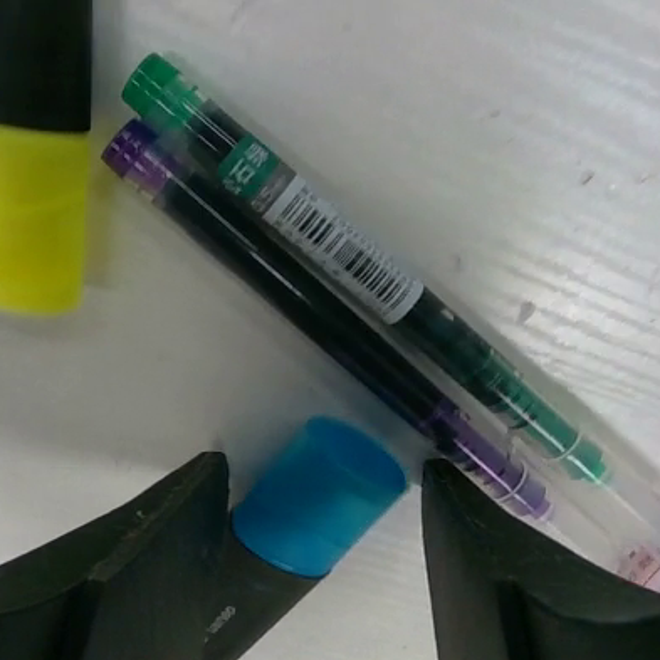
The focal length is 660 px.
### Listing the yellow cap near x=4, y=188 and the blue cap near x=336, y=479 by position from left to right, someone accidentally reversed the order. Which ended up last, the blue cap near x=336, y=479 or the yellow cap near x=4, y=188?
The yellow cap.

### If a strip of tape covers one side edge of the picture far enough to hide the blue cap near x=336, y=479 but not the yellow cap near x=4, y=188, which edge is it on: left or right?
Right.

